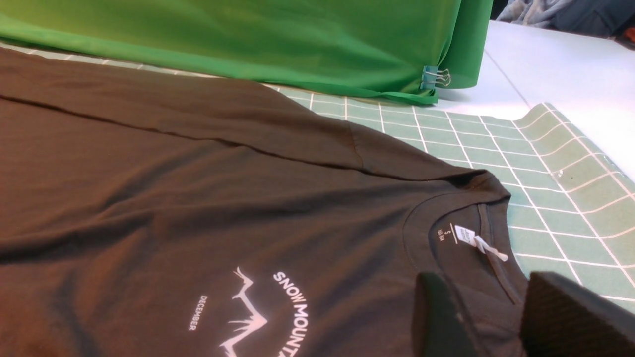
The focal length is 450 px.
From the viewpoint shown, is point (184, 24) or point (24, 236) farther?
point (184, 24)

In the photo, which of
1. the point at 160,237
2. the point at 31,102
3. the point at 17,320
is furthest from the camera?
the point at 31,102

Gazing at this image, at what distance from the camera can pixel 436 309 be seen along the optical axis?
0.305ft

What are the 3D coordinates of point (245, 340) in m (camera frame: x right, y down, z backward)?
(-0.052, 0.099, -0.291)

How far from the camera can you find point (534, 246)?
41.4 cm

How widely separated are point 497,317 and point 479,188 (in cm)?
17.4

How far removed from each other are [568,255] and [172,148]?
1.278 feet

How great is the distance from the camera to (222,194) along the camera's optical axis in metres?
0.408

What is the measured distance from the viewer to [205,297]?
12.27 inches

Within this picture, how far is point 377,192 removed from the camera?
1.455 feet

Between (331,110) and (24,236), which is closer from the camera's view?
(24,236)

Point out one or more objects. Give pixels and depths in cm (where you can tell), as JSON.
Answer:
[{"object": "neck tag", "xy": [466, 234], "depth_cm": 41.1}, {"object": "white tabletop", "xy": [561, 64]}]

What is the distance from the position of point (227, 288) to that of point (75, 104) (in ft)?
1.010

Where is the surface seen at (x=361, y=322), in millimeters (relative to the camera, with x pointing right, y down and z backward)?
(24, 94, -312)

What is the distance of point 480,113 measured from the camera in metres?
0.634

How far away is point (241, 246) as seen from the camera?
1.173ft

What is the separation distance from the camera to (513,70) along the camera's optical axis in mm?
793

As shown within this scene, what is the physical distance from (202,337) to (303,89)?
0.410 m
